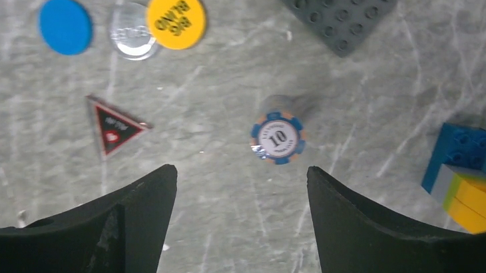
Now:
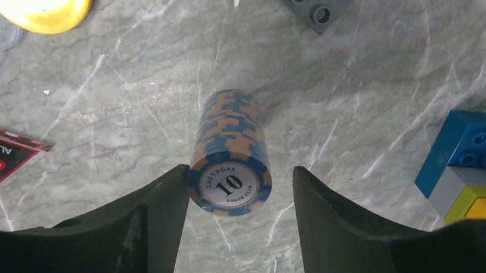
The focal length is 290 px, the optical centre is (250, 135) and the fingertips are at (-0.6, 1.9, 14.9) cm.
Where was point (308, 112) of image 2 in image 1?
[333, 116]
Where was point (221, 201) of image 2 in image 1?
[271, 151]
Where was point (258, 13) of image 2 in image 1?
[303, 45]
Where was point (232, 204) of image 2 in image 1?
[278, 154]
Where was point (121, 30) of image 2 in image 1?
[216, 51]
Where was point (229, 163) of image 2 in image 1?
[279, 121]
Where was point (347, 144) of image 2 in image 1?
[363, 144]
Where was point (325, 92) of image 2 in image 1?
[346, 101]
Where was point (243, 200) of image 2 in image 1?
[285, 151]
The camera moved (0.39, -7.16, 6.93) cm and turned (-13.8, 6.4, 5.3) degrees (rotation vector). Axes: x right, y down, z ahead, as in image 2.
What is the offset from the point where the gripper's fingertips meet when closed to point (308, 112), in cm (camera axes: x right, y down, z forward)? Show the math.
In image 1: (333, 116)
Lens distortion: small
Without the rotation = (333, 116) rotated by (13.8, -6.4, -5.3) degrees = (297, 38)
Disparity in y = 38 - 112 = -74 px
Pixels from centre = 38 - 135 = -97 px
Depth = (focal length * move down - pixels from centre * move ahead) / disparity = (290 * (-7.16) - (-97) * 6.93) / (-74) = (-2076.4 - (-672.21)) / (-74) = -1404.19 / (-74) = 19.0 cm
Right of the camera = (x - centre x) * depth / focal length = (308 - 250) * 19.0 / 290 = 3.8 cm
Down from the camera = (y - centre y) * depth / focal length = (112 - 135) * 19.0 / 290 = -1.5 cm
From the fingertips = (right, down, depth) - fingertips = (3.8, -1.5, 19.0) - (-0.6, 1.9, 14.9) = (4.4, -3.4, 4.1) cm
Between the fingers? no
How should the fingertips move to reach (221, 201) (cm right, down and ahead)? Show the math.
In image 1: (271, 151)
Lens distortion: small
Without the rotation = (271, 151) rotated by (13.8, -6.4, -5.3) degrees = (237, 80)
Disparity in y = 80 - 201 = -121 px
Pixels from centre = 80 - 135 = -55 px
Depth = (focal length * move down - pixels from centre * move ahead) / disparity = (290 * (-7.16) - (-55) * 6.93) / (-121) = (-2076.4 - (-381.15)) / (-121) = -1695.25 / (-121) = 14.0 cm
Right of the camera = (x - centre x) * depth / focal length = (221 - 250) * 14.0 / 290 = -1.4 cm
Down from the camera = (y - centre y) * depth / focal length = (201 - 135) * 14.0 / 290 = 3.2 cm
From the fingertips = (right, down, depth) - fingertips = (-1.4, 3.2, 14.0) - (-0.6, 1.9, 14.9) = (-0.8, 1.3, -0.9) cm
Between the fingers? yes
